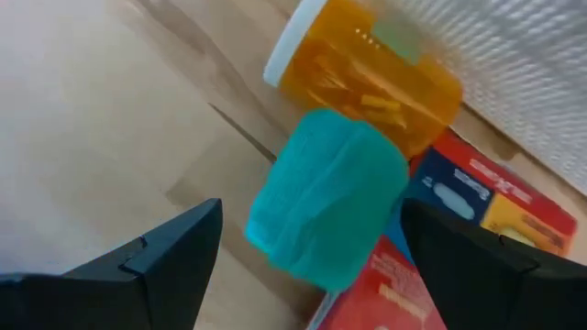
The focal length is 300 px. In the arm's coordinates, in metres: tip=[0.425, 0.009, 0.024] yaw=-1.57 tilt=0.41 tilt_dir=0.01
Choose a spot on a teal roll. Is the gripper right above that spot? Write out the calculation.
Teal roll: at (327, 198)
Spot straight below the gripper: (321, 214)
Gap right in the image ≈ 0.002 m
Gap up in the image ≈ 0.006 m
Image right, in the arm's axes = (cos(yaw), sin(yaw)) = (cos(-1.57), sin(-1.57)) = (0.001, -1.000)
Image up, in the arm's axes = (-sin(yaw), cos(yaw)) = (1.000, 0.001)
Move = gap right · image right + gap up · image up = 0.002 · (0.001, -1.000) + 0.006 · (1.000, 0.001) = (0.006, -0.002) m
Target = tip + move = (0.425, 0.009) + (0.006, -0.002) = (0.431, 0.007) m
Length of the move = √(0.006² + (-0.002)²) = 0.006 m
Lined up (within 0.02 m)? 0.006 < 0.02, so yes
